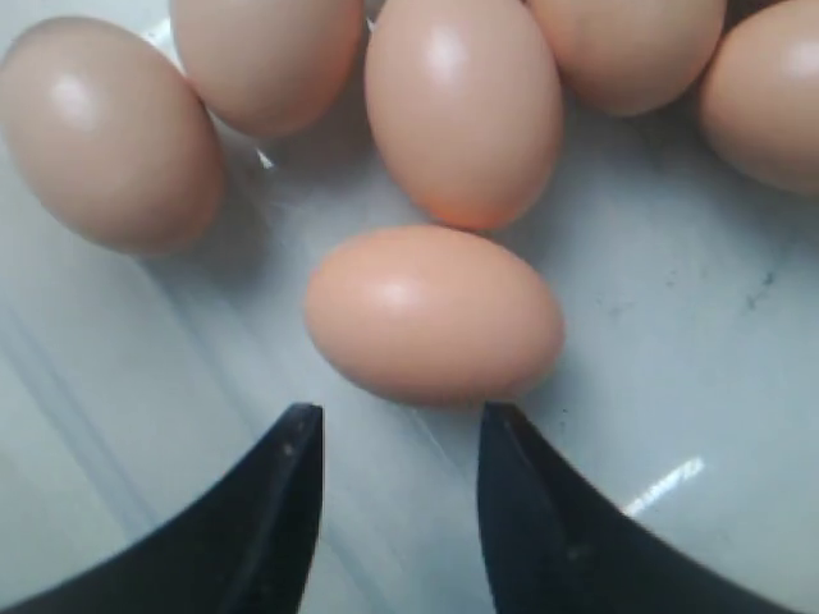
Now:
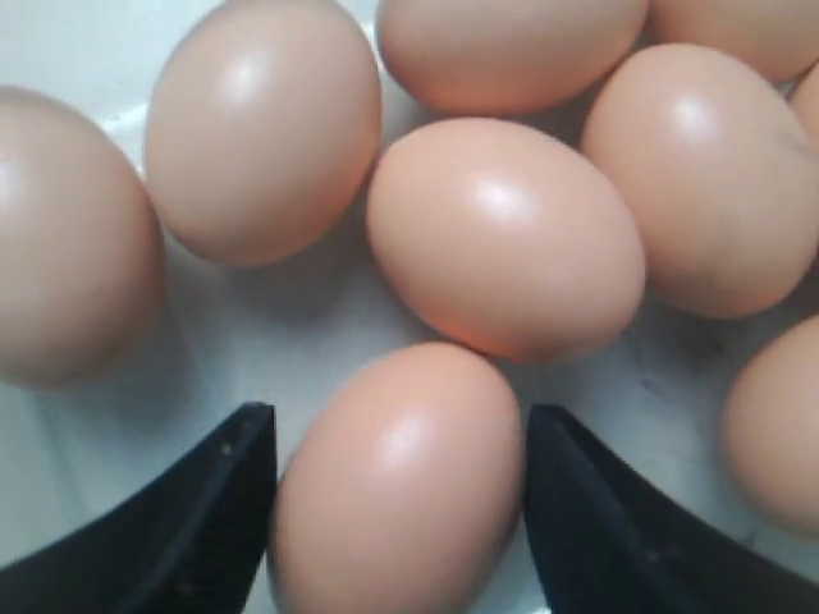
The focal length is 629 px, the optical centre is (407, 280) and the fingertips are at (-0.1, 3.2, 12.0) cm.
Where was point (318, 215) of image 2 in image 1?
[320, 84]
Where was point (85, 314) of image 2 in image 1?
[163, 183]
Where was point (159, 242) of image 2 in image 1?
[206, 121]
